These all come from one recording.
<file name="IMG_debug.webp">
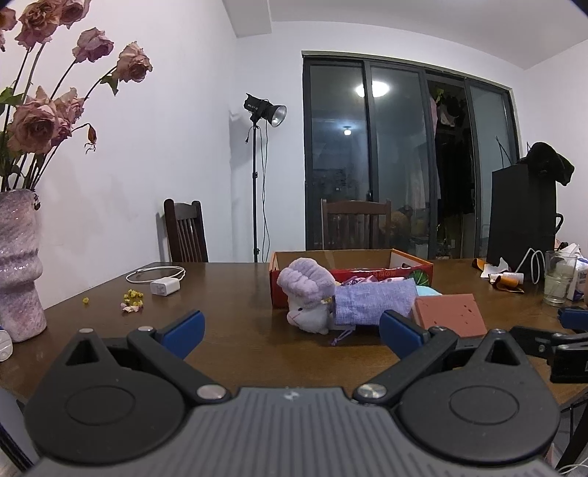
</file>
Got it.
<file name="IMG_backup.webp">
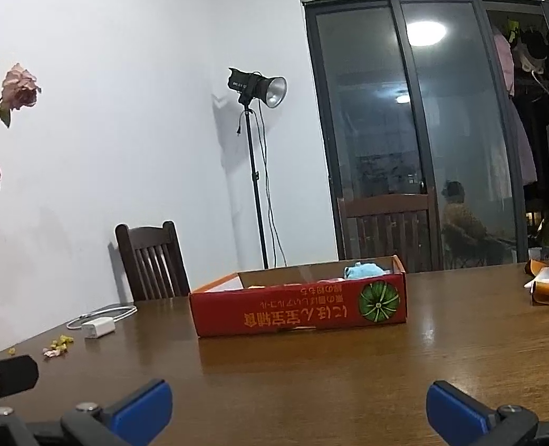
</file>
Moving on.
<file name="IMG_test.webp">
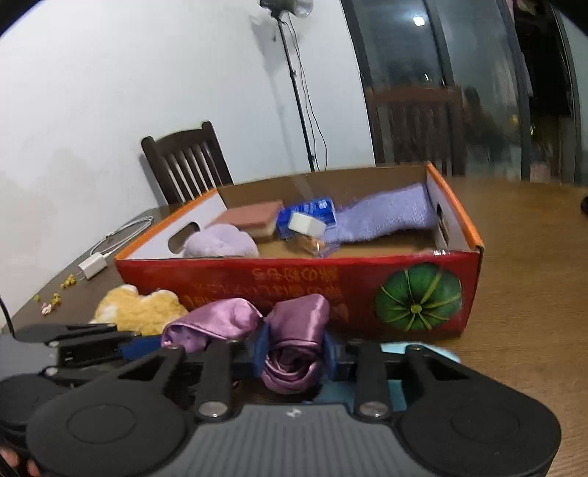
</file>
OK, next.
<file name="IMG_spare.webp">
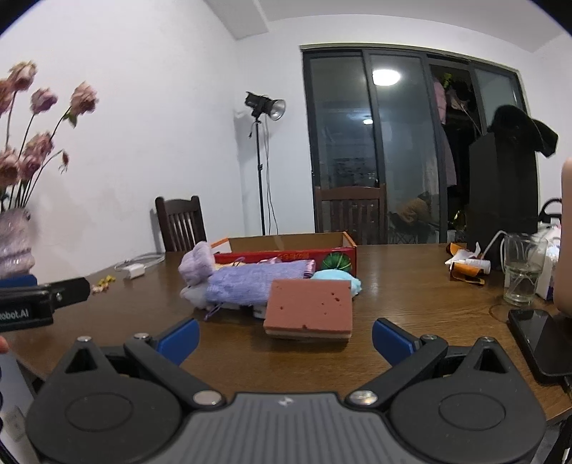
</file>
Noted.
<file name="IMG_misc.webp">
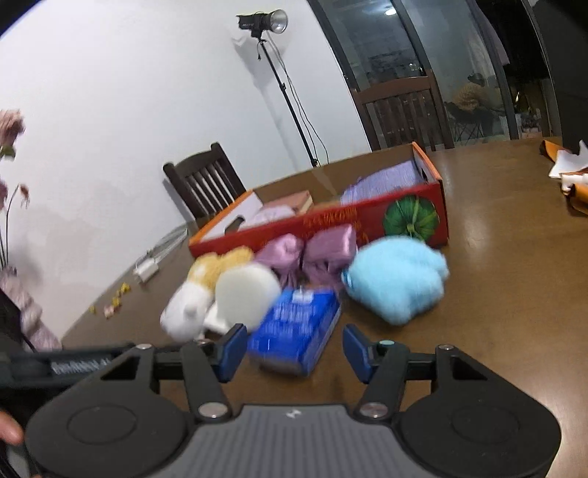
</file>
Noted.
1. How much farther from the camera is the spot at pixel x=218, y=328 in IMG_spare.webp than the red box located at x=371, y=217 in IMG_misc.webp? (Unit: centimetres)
9.4
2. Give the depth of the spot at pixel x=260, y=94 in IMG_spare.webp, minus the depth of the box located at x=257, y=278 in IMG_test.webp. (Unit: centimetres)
178.8
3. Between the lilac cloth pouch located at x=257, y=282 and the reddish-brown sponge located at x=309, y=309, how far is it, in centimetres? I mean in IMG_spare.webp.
9.6
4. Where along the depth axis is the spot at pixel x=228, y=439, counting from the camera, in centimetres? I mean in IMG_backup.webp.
27.1
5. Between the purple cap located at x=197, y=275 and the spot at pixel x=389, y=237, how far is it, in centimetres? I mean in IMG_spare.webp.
212.4
